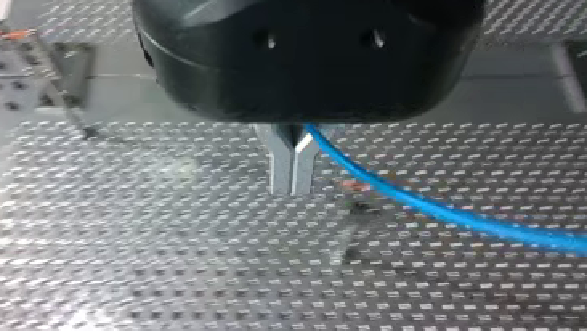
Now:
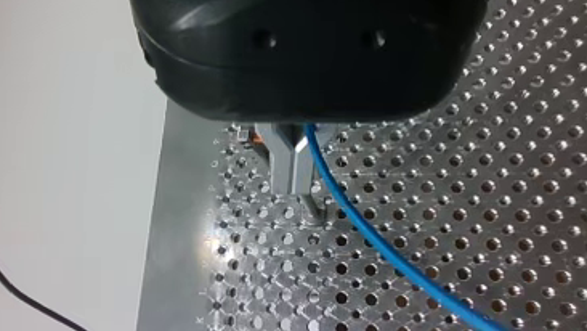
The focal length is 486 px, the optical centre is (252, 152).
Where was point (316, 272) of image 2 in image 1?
out of view
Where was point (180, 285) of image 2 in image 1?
out of view
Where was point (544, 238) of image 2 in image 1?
out of view
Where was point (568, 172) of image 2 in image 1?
out of view
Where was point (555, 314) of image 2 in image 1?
out of view
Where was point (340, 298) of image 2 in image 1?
out of view
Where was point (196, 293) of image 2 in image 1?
out of view
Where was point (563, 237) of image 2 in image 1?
out of view
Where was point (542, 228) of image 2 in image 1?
out of view
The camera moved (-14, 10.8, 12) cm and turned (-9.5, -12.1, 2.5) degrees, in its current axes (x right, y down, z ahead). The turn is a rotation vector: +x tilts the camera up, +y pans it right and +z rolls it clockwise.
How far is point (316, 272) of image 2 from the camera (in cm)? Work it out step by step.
In image 1: out of view, so can't triangulate
Estimated depth ~ 35.7 cm
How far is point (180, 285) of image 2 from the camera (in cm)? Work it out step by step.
In image 1: out of view, so can't triangulate
Estimated depth ~ 37.6 cm
